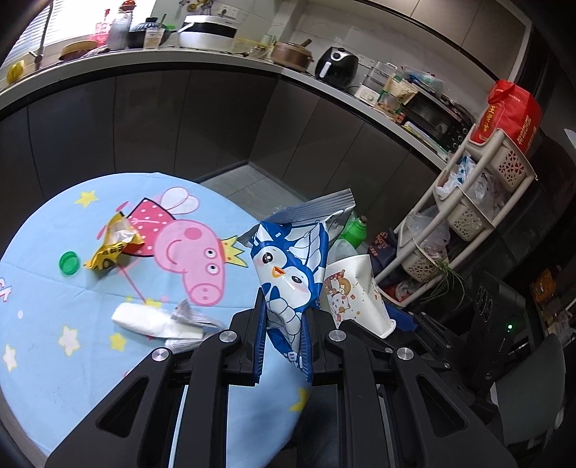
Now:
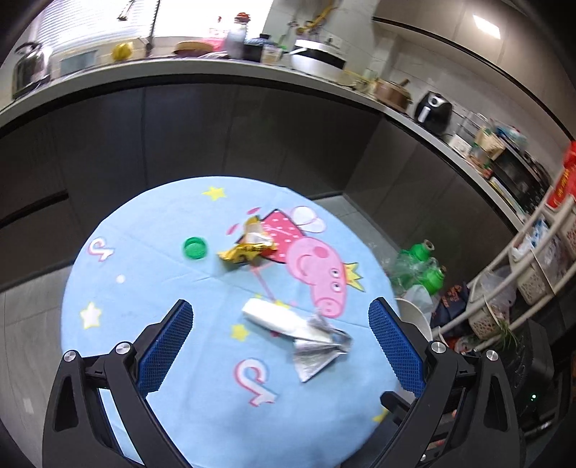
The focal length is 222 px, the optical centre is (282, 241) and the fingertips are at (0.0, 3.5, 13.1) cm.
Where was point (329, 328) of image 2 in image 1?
[193, 322]
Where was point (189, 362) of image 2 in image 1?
[85, 381]
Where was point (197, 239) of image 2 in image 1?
[70, 253]
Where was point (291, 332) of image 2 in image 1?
[160, 333]
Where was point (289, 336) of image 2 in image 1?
[160, 337]
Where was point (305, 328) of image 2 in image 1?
[172, 326]
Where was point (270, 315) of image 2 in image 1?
[138, 318]
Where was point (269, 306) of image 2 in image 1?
[137, 308]
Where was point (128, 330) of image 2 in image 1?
[37, 362]
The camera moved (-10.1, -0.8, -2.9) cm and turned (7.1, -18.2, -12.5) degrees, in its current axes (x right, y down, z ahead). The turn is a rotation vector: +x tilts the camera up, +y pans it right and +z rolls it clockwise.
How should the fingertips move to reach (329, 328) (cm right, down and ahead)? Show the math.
In image 1: (193, 322)
Lens distortion: too large to triangulate
Estimated depth ≈ 25.3 cm
Right of the camera ≈ 5.7 cm
Down from the camera ≈ 10.6 cm
Offset = (right, down, depth) − fingertips = (5.7, 10.6, 25.3) − (0.0, 3.5, 13.1) = (5.7, 7.1, 12.2) cm
Between the fingers? no
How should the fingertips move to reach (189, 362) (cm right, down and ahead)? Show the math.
In image 1: (85, 381)
Lens distortion: too large to triangulate
Estimated depth ≈ 21.8 cm
Right of the camera ≈ -11.0 cm
Down from the camera ≈ 14.3 cm
Offset = (right, down, depth) − fingertips = (-11.0, 14.3, 21.8) − (0.0, 3.5, 13.1) = (-11.0, 10.8, 8.7) cm
Between the fingers? no
